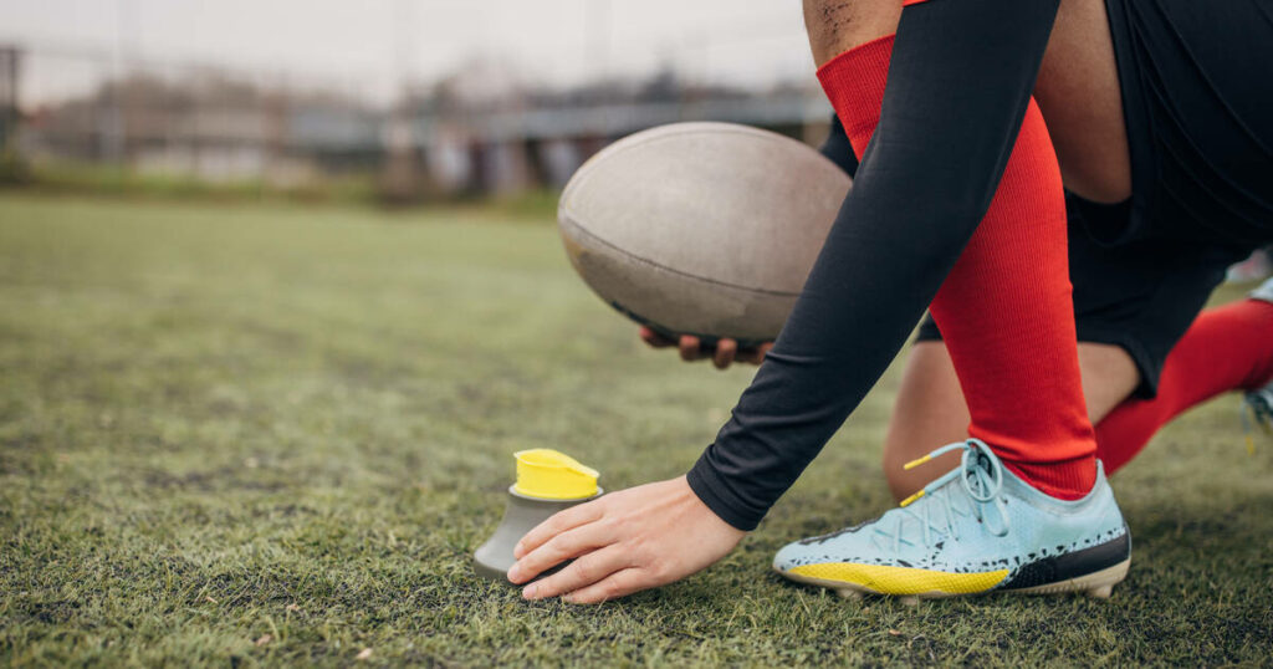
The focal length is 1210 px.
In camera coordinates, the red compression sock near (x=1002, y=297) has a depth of 0.908 metres.
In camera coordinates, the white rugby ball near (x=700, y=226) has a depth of 1.166 metres.
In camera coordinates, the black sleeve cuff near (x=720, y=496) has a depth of 0.871 metres.
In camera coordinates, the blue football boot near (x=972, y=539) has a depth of 0.977 metres.
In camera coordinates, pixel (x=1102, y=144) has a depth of 1.016 metres.
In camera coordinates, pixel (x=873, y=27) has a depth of 0.914 metres.
